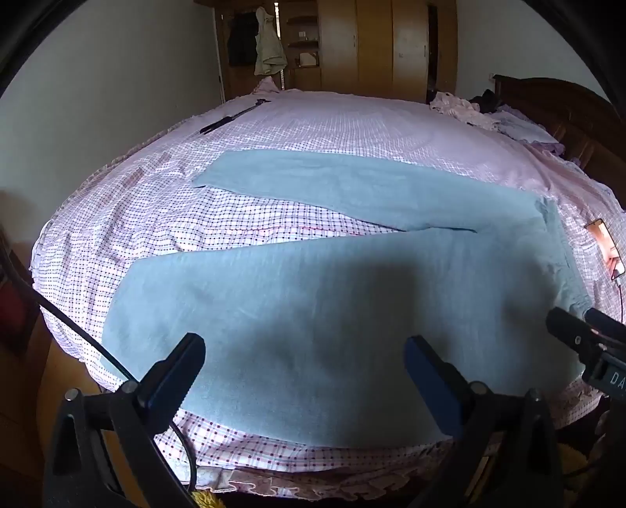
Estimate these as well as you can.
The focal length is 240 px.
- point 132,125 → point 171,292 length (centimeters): 207.0
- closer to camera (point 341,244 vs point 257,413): point 257,413
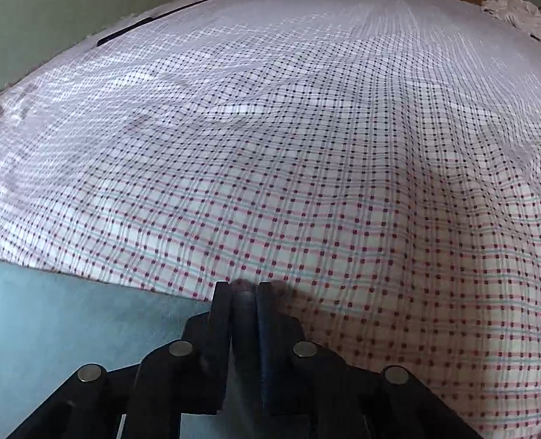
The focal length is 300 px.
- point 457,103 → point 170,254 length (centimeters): 21.9
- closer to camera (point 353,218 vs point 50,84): point 353,218
